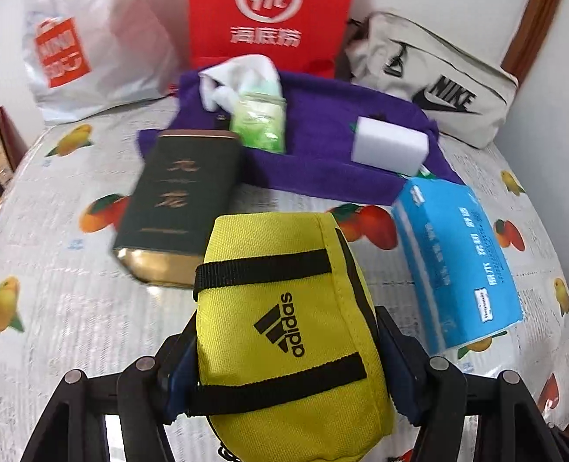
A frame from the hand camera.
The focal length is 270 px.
**Question:** What is the Euclidean distance between the green tissue pack at (259, 121) and the purple towel at (331, 147)? Report lengths in millimetres. Roughly is fine. Digits only.
**Answer:** 96

**Question:** What's the depth to the blue tissue pack at (458, 261)? Report lengths in millimetres. Roughly is fine. Digits only.
**Answer:** 181

**Question:** How far away does the green tissue pack at (259, 121) sit from the point where this was shot? Report lengths in millimetres. Roughly is fine. Digits only.
**Answer:** 265

**Question:** Estimate the depth separation of the white sponge at (388, 147) relative to the dark green tin box at (178, 208). Report lengths in millimetres. Roughly is fine. Digits only.
**Answer:** 99

**Question:** whether the purple towel at (331, 147) is farther from the viewer than pixel (363, 346)
**Answer:** yes

**Question:** Is it more than 800 mm from the camera to the beige Nike bag at (436, 81)?
**Answer:** no

**Question:** Estimate the extra distance from the camera to pixel (376, 215) compared with pixel (465, 287). Report lengths in millimetres. Roughly is fine. Digits only.
**Answer:** 100

